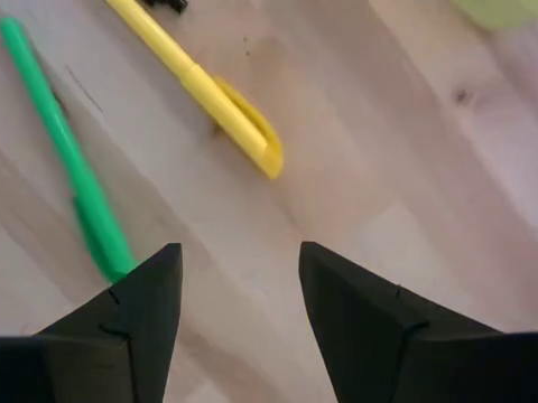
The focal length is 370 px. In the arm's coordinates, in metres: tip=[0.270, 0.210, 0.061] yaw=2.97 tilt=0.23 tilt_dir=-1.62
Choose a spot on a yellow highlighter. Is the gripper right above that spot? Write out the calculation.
Yellow highlighter: pixel (237, 116)
Where the gripper would land: (241, 219)
Offset right in the image: about -0.003 m
Offset up in the image: about 0.049 m
Image right, in the arm's axes = (cos(yaw), sin(yaw)) = (cos(2.97), sin(2.97)) = (-0.985, 0.171)
Image up, in the arm's axes = (-sin(yaw), cos(yaw)) = (-0.171, -0.985)
Move = offset right * image right + offset up * image up = -0.003 * (-0.985, 0.171) + 0.049 * (-0.171, -0.985) = (-0.005, -0.049) m
Goal = tip + move = (0.270, 0.210) + (-0.005, -0.049) = (0.265, 0.161) m
Length of the move = sqrt((-0.005)^2 + (-0.049)^2) = 0.049 m
Lined up (within 0.02 m)? 0.049 >= 0.02, so no
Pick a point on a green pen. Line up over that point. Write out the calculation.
Green pen: pixel (105, 240)
Where the gripper would land: (241, 219)
Offset right in the image: about -0.064 m
Offset up in the image: about -0.008 m
Image right, in the arm's axes = (cos(yaw), sin(yaw)) = (cos(2.97), sin(2.97)) = (-0.985, 0.171)
Image up, in the arm's axes = (-sin(yaw), cos(yaw)) = (-0.171, -0.985)
Move = offset right * image right + offset up * image up = -0.064 * (-0.985, 0.171) + (-0.008) * (-0.171, -0.985) = (0.064, -0.003) m
Goal = tip + move = (0.270, 0.210) + (0.064, -0.003) = (0.334, 0.207) m
Length of the move = sqrt(0.064^2 + (-0.003)^2) = 0.064 m
Lined up to begin with (within 0.02 m)? 0.064 >= 0.02, so no
